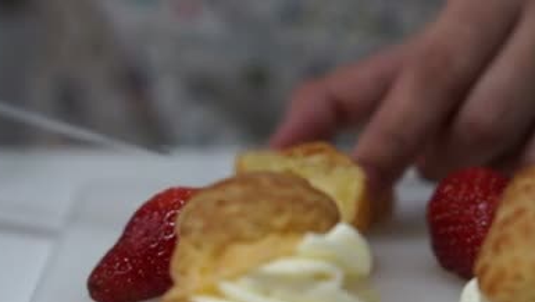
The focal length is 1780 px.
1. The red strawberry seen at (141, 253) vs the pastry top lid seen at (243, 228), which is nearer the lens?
the pastry top lid
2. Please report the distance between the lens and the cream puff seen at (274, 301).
roughly 44.6cm
